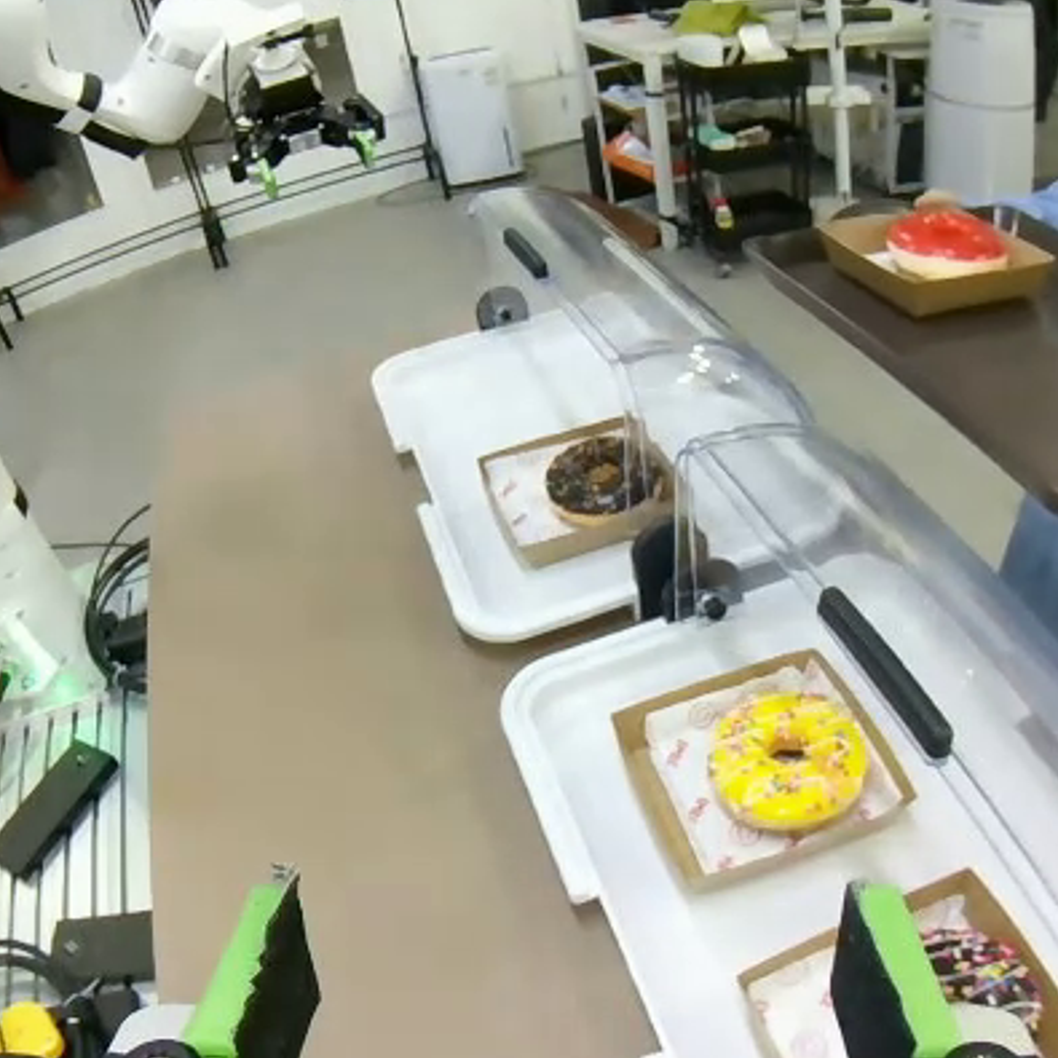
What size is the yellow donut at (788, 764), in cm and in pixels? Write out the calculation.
Real size ≈ 9.1 cm
Edges: (711, 763), (866, 763)
Size in pixels = 866 − 711 = 155 px
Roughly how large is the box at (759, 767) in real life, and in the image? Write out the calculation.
Real size ≈ 14.7 cm
Edges: (643, 808), (876, 726)
Size in pixels = √((876 − 643)² + (808 − 726)²) = 247 px
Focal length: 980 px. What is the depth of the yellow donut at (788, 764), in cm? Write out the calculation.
Distance = focal length × real size / size in pixels = 980 × 9.1 / 155 = 57.5 cm
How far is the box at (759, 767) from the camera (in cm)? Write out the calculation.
Distance = focal length × real size / size in pixels = 980 × 14.7 / 247 = 58.3 cm
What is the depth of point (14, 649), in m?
0.920
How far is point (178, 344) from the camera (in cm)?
321.8
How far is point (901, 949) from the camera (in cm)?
11.1
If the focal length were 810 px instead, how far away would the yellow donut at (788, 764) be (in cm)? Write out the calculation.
Distance = focal length × real size / size in pixels = 810 × 9.1 / 155 = 47.6 cm
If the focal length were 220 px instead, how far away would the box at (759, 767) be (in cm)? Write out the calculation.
Distance = focal length × real size / size in pixels = 220 × 14.7 / 247 = 13.1 cm
